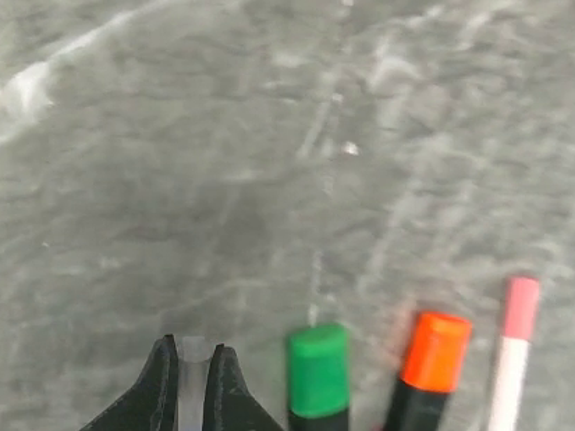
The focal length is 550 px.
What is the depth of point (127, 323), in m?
0.198
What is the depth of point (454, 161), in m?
0.238
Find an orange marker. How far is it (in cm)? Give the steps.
Location: (432, 366)
Edges: (396, 383), (446, 400)
Span in the image = sqrt((446 - 396)^2 + (400 - 383)^2) = 53 px
True span: about 2.3 cm
Distance = focal length * true span / span in the image = 550 * 2.3 / 53 = 23.9 cm
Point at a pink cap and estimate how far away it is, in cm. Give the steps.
Location: (522, 299)
Edges: (517, 339), (525, 277)
Span in the image = sqrt((525 - 517)^2 + (339 - 277)^2) = 63 px
True span: about 3.1 cm
Distance = focal length * true span / span in the image = 550 * 3.1 / 63 = 27.1 cm
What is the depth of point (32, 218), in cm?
17.8
